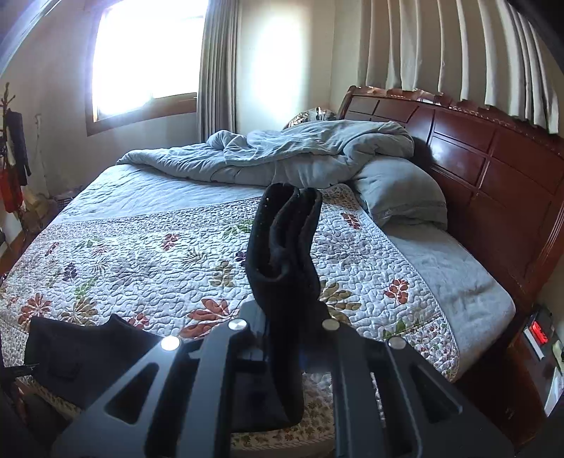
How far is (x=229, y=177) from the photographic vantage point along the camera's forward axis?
1.024 m

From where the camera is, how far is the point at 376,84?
1119 millimetres

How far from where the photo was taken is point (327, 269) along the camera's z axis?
1.740ft

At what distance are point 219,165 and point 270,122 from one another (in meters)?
1.223

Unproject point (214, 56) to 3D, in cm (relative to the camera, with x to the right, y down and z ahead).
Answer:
(-61.7, -156.0, 139.4)

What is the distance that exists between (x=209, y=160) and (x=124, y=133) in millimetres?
1552

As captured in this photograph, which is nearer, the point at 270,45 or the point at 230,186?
the point at 230,186

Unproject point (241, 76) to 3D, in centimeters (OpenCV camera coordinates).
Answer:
(-39.2, -142.6, 159.9)

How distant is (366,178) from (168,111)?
2.004 m

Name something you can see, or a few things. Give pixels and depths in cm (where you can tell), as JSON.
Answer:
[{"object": "window", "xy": [141, 53]}, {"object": "grey duvet", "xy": [282, 155], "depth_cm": 88.6}, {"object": "nightstand", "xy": [533, 373]}, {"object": "pants", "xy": [282, 233]}, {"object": "wooden headboard", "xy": [494, 169]}]

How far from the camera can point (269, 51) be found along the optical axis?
1.557 meters

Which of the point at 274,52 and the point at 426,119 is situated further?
the point at 274,52

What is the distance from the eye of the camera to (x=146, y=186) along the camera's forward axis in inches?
41.56

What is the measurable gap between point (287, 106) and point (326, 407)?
2293 mm

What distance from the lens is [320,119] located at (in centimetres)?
177.1

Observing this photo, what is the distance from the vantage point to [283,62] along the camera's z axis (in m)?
1.674

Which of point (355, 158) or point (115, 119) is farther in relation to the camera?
point (115, 119)

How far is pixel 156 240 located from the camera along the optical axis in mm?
626
